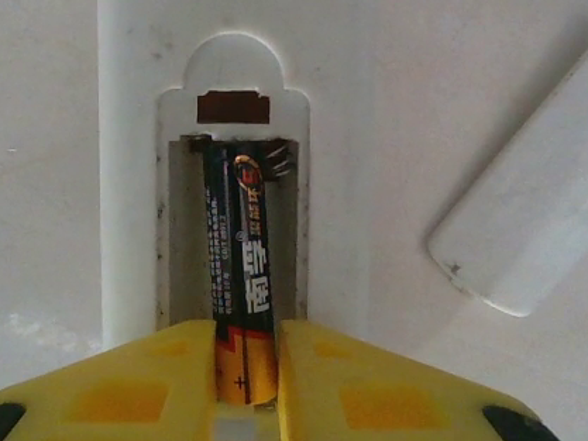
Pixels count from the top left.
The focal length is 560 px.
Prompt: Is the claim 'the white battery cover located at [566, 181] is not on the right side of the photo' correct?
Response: no

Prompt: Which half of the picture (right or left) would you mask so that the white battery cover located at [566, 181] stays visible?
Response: left

